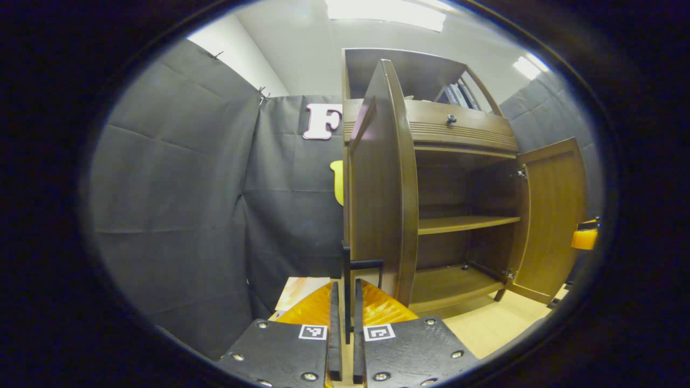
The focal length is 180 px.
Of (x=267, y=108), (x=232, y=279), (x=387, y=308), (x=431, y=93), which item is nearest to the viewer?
(x=387, y=308)

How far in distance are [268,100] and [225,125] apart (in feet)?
1.809

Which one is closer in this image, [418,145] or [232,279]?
[418,145]

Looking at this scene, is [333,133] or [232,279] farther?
[333,133]

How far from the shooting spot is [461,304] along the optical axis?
1.102ft

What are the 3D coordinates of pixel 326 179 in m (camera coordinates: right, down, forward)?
(-0.100, -0.113, 1.009)

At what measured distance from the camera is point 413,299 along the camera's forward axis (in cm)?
42.1

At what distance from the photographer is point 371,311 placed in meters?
0.080

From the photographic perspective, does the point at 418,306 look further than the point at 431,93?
No

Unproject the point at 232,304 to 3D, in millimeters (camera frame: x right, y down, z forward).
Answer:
(-563, 615, 564)

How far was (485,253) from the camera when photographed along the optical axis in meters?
0.519

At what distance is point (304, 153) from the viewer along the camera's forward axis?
1026 mm

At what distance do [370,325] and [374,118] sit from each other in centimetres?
21.0

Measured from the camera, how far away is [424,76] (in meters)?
0.632

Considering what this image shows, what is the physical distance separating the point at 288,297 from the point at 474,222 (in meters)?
0.647

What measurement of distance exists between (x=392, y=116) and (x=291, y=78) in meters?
3.071

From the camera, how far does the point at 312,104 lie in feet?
3.643

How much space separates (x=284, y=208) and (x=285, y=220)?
8.1 cm

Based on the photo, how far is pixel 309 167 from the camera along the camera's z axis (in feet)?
3.320

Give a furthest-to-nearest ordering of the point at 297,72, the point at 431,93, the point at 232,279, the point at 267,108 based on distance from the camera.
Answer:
the point at 297,72 → the point at 267,108 → the point at 431,93 → the point at 232,279

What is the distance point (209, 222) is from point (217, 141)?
46.4cm

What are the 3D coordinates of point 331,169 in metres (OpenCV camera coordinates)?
(-0.075, -0.186, 1.023)

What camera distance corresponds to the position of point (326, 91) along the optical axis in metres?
2.542
